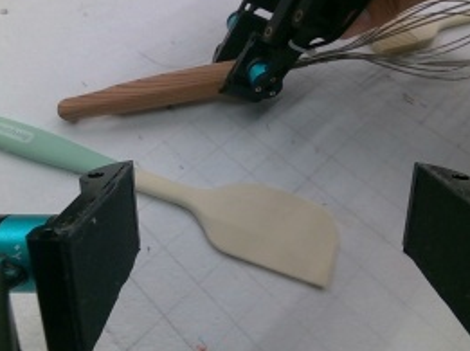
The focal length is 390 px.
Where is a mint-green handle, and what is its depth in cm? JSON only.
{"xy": [4, 134], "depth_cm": 20.9}
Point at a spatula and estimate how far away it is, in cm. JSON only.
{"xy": [269, 227], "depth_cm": 18.8}
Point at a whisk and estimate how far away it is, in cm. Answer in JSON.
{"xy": [458, 56], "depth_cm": 26.4}
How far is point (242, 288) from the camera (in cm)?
17.3
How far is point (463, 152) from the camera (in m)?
0.219
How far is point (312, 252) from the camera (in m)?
0.182
